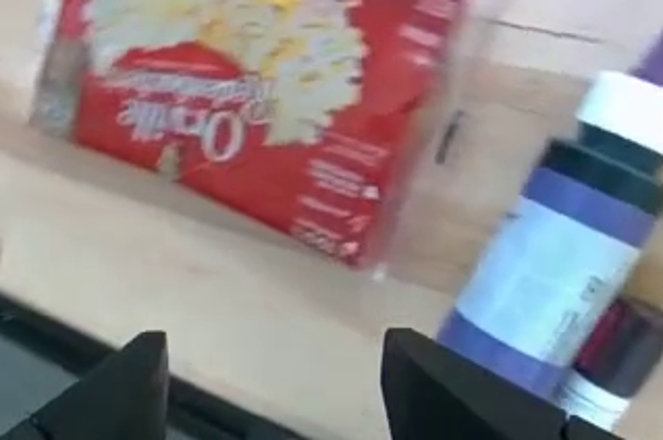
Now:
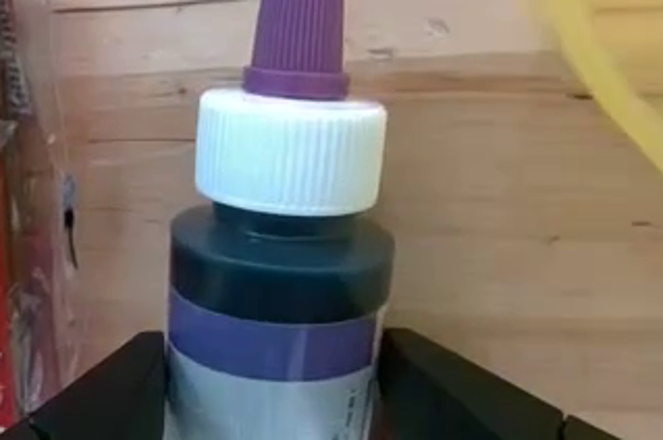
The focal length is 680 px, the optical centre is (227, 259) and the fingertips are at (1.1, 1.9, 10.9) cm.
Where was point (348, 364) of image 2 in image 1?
[634, 241]
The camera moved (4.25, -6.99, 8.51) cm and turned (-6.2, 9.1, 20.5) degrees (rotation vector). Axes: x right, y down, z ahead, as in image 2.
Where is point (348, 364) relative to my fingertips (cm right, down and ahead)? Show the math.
In image 1: (634, 241)
Lens distortion: small
Corrected for the turn = (634, 241) rotated by (6.2, -9.1, -20.5) degrees = (465, 57)
Disparity in y = 57 − 364 = -307 px
Pixels from centre = 57 − 259 = -202 px
Depth = (focal length × move down − pixels from centre × move ahead) ÷ disparity = (680 × (-6.99) − (-202) × 8.51) ÷ (-307) = (-4753.2 − (-1719.02)) ÷ (-307) = -3034.18 ÷ (-307) = 9.9 cm
Right of the camera = (x − centre x) × depth ÷ focal length = (348 − 227) × 9.9 ÷ 680 = 1.8 cm
Down from the camera = (y − centre y) × depth ÷ focal length = (364 − 259) × 9.9 ÷ 680 = 1.5 cm
From the fingertips = (right, down, depth) − fingertips = (1.8, 1.5, 9.9) − (1.1, 1.9, 10.9) = (0.7, -0.4, -1.0) cm
If I closed now, would that point be between the fingertips? yes
